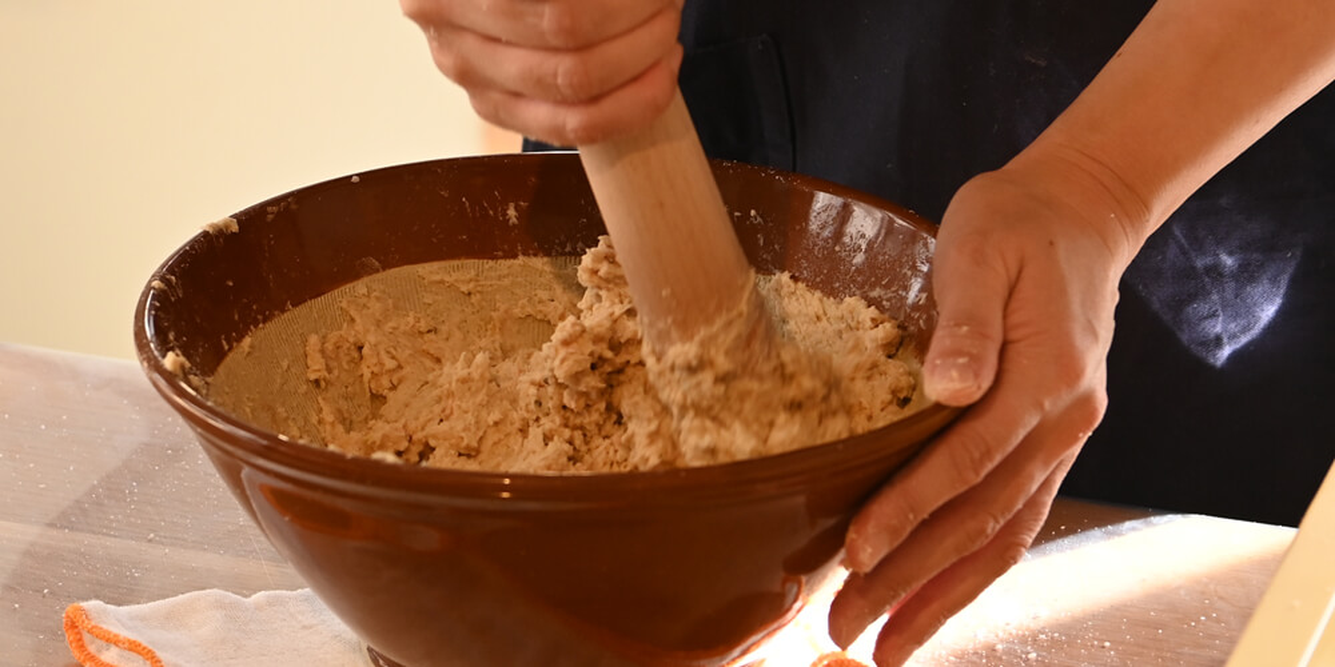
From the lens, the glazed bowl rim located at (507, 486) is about 64 centimeters away.
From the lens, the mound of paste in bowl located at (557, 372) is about 84 centimeters away.
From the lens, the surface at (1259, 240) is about 105 centimeters away.
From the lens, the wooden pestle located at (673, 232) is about 79 centimeters away.
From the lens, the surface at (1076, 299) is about 77 centimeters away.
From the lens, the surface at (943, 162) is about 107 centimeters away.
